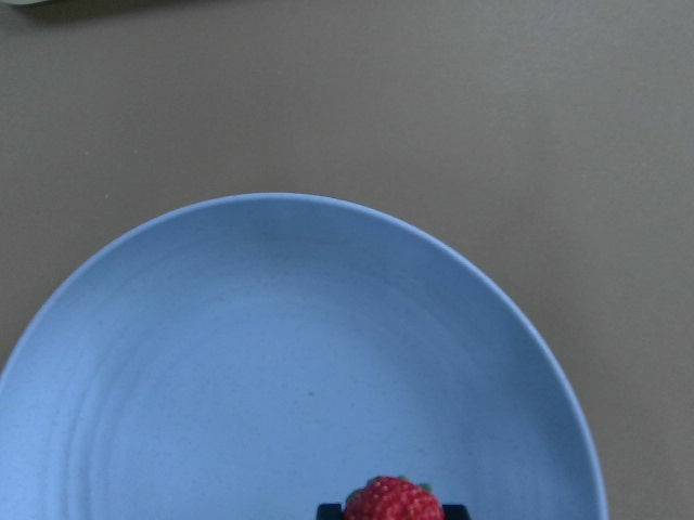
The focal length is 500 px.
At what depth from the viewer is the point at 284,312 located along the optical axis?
0.674ft

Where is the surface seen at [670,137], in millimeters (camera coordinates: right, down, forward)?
(127, -48, 198)

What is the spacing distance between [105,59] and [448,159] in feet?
0.548

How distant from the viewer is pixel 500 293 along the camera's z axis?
0.176 m

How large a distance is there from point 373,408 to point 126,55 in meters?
0.195

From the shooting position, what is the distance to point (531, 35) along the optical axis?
8.28 inches

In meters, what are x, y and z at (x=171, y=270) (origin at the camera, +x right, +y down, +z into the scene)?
(-0.071, 0.005, 0.201)

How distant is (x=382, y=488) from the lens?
11.8 cm

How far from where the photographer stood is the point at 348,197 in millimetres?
212

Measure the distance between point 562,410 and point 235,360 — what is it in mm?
125

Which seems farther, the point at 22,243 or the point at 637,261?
the point at 22,243

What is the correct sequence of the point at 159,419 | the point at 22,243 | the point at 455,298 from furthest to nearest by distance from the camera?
the point at 22,243 → the point at 159,419 → the point at 455,298

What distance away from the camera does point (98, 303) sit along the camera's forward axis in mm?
198

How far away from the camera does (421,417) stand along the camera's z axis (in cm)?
19.4

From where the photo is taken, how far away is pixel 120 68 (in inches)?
9.21

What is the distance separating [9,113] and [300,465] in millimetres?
213

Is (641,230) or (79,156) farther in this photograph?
(79,156)

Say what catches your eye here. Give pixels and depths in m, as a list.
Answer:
- strawberry (394,502): 0.115 m
